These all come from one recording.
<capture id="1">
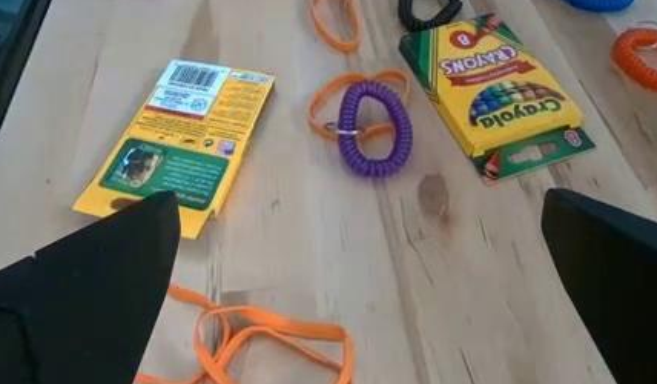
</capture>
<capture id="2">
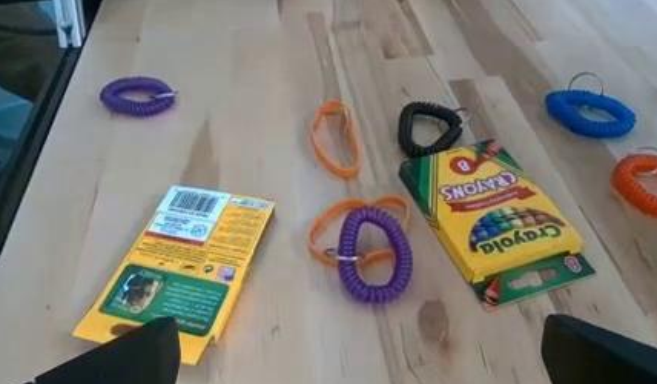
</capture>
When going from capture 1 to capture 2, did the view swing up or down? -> Up.
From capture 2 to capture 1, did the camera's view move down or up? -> Down.
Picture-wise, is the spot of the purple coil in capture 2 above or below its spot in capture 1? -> Below.
